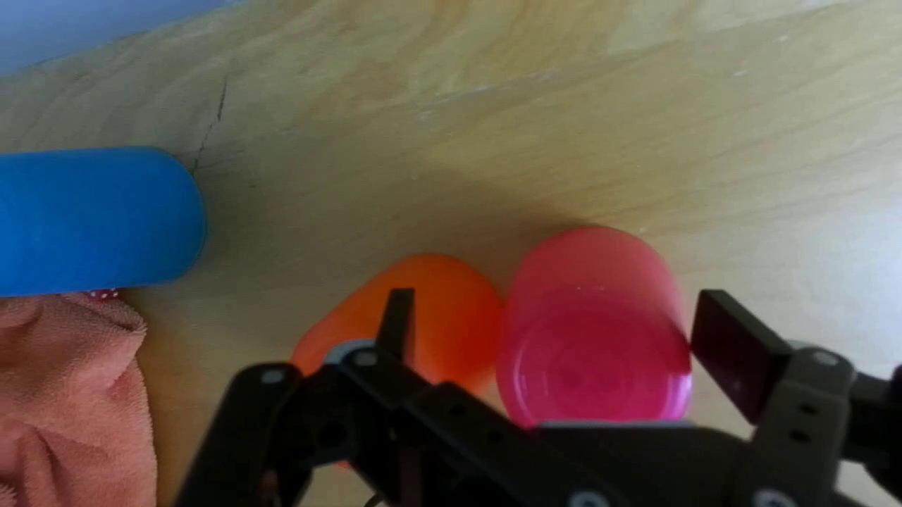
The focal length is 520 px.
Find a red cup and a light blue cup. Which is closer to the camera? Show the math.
Red cup: at (593, 360), depth ≈ 14.9 cm
Light blue cup: at (101, 206), depth ≈ 22.5 cm
Comparison: 14.9 < 22.5
Closer to the camera: red cup
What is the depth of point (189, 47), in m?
0.264
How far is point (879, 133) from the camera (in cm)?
19.5
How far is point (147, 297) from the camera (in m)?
0.294
